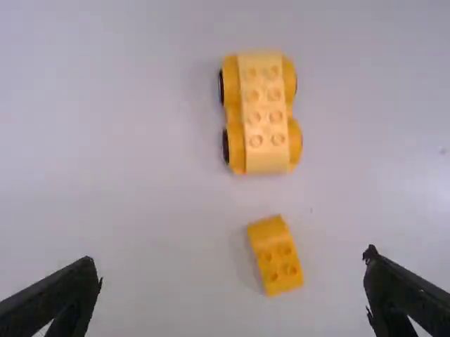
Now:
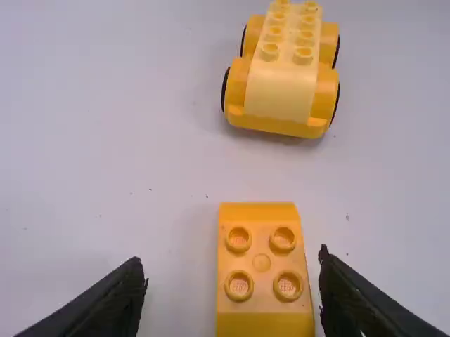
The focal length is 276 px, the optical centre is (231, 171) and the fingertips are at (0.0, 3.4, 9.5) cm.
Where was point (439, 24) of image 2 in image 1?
out of view
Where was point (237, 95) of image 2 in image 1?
[238, 159]
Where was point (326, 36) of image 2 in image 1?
[287, 82]
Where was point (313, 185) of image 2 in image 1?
[289, 196]
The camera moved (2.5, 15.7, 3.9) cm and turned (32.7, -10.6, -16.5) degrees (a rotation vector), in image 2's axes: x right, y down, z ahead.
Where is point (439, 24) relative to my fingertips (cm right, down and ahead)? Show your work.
Same point in image 1: out of view, so can't triangulate
Depth ≈ 22.5 cm
Right of the camera ≈ 17.2 cm
Down from the camera ≈ -12.1 cm
From the fingertips = (right, down, depth) - fingertips = (17.2, -12.1, 22.5) - (0.0, 3.4, 9.5) = (17.2, -15.5, 13.0) cm
If I closed now, would that point be between the fingertips? no
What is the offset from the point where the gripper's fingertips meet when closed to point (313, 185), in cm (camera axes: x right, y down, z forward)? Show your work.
Same point in image 1: (289, 196)
Lens distortion: small
With the camera's turn undone = (289, 196) rotated by (-32.7, 10.6, 16.5) degrees = (330, 426)
Shift in y = 426 - 185 = 241 px
Pixels from centre = 426 - 171 = 255 px
Depth = (focal length × move down - pixels from centre × move ahead) / shift = (276 × 15.7 - 255 × 3.9) / 241 = (4333.2 - 994.5) / 241 = 3338.7 / 241 = 13.9 cm
Right of the camera = (x - centre x) × depth / focal length = (313 - 231) × 13.9 / 276 = 4.1 cm
Down from the camera = (y - centre y) × depth / focal length = (185 - 171) × 13.9 / 276 = 0.7 cm
From the fingertips = (right, down, depth) - fingertips = (4.1, 0.7, 13.9) - (0.0, 3.4, 9.5) = (4.1, -2.7, 4.4) cm
If I closed now, would that point be between the fingertips? no
